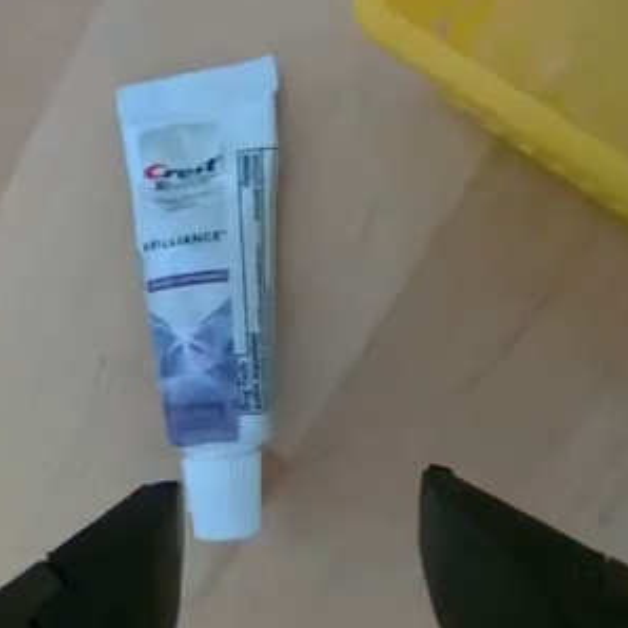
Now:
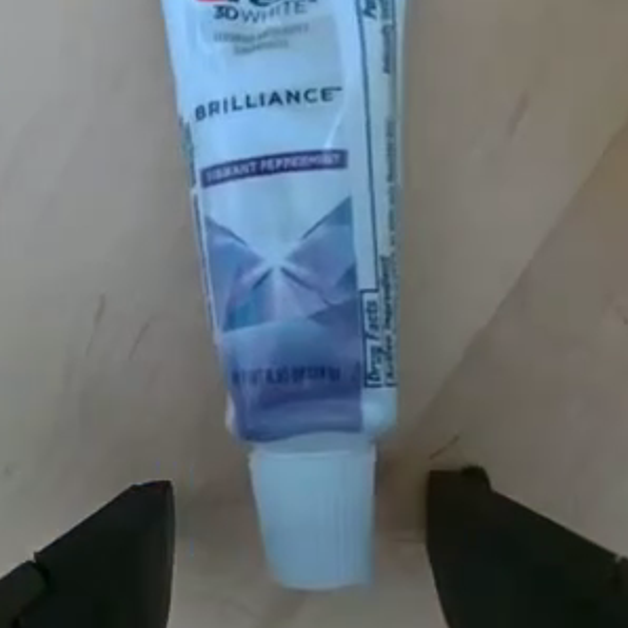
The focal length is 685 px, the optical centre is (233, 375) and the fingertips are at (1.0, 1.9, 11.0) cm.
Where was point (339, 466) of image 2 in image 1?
[233, 463]
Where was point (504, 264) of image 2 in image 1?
[358, 329]
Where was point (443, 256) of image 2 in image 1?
[318, 325]
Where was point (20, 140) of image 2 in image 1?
[55, 259]
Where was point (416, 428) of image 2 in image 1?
[305, 438]
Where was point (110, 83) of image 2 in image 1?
[105, 226]
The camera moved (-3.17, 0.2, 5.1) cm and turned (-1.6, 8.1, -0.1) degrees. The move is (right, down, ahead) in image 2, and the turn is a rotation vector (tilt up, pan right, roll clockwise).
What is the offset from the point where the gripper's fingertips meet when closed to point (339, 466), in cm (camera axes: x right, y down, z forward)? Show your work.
Same point in image 1: (233, 463)
Lens distortion: small
Corrected for the turn = (233, 463) rotated by (1.6, -8.1, 0.1) degrees = (136, 444)
Shift in x = 136 - 339 = -203 px
Pixels from centre = 136 - 233 = -97 px
Depth = (focal length * move right - pixels from centre * move ahead) / shift = (685 * (-3.17) - (-97) * 5.1) / (-203) = (-2171.45 - (-494.7)) / (-203) = -1676.75 / (-203) = 8.3 cm
Right of the camera = (x - centre x) * depth / focal length = (339 - 233) * 8.3 / 685 = 1.3 cm
Down from the camera = (y - centre y) * depth / focal length = (466 - 375) * 8.3 / 685 = 1.1 cm
From the fingertips = (right, down, depth) - fingertips = (1.3, 1.1, 8.3) - (1.0, 1.9, 11.0) = (0.3, -0.8, -2.7) cm
If I closed now, would that point be between the fingertips? maybe
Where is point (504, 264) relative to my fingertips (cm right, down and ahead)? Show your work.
Same point in image 1: (358, 329)
Lens distortion: small
Corrected for the turn = (358, 329) rotated by (1.6, -8.1, 0.1) degrees = (260, 311)
Shift in x = 260 - 504 = -244 px
Pixels from centre = 260 - 233 = 27 px
Depth = (focal length * move right - pixels from centre * move ahead) / shift = (685 * (-3.17) - 27 * 5.1) / (-244) = (-2171.45 - 137.7) / (-244) = -2309.15 / (-244) = 9.5 cm
Right of the camera = (x - centre x) * depth / focal length = (504 - 233) * 9.5 / 685 = 3.8 cm
Down from the camera = (y - centre y) * depth / focal length = (264 - 375) * 9.5 / 685 = -1.5 cm
From the fingertips = (right, down, depth) - fingertips = (3.8, -1.5, 9.5) - (1.0, 1.9, 11.0) = (2.8, -3.4, -1.5) cm
If I closed now, would that point be between the fingertips? no
